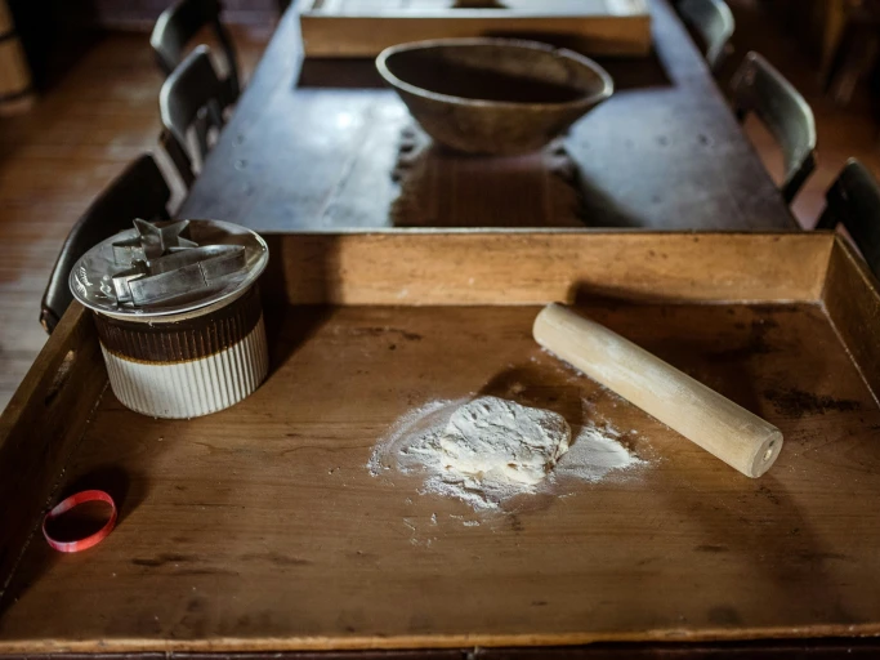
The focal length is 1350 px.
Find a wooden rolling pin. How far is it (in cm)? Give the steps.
Pixel: (661, 389)
Edges: (537, 317), (774, 459)
Apparent size = sqrt((774 - 537)**2 + (459 - 317)**2) = 276 px
True size ~ 27.7 cm
Distance = focal length * true size / apparent size = 1350 * 27.7 / 276 = 135.5 cm
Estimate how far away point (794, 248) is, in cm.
151.6
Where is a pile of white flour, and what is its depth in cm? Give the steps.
Pixel: (495, 451)
Edges: (376, 446), (642, 462)
Apparent size = sqrt((642 - 376)**2 + (462 - 446)**2) = 266 px
True size ~ 25.8 cm
Distance = focal length * true size / apparent size = 1350 * 25.8 / 266 = 130.9 cm
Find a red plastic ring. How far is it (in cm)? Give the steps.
Pixel: (71, 505)
Edges: (49, 544), (111, 499)
Apparent size = sqrt((111 - 49)**2 + (544 - 499)**2) = 77 px
True size ~ 7.0 cm
Distance = focal length * true size / apparent size = 1350 * 7.0 / 77 = 122.7 cm
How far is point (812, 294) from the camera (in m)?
1.543
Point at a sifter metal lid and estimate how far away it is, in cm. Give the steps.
Pixel: (168, 268)
Edges: (70, 284), (268, 250)
Apparent size = sqrt((268 - 70)**2 + (284 - 250)**2) = 201 px
True size ~ 19.6 cm
Distance = focal length * true size / apparent size = 1350 * 19.6 / 201 = 131.6 cm
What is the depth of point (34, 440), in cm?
122.8
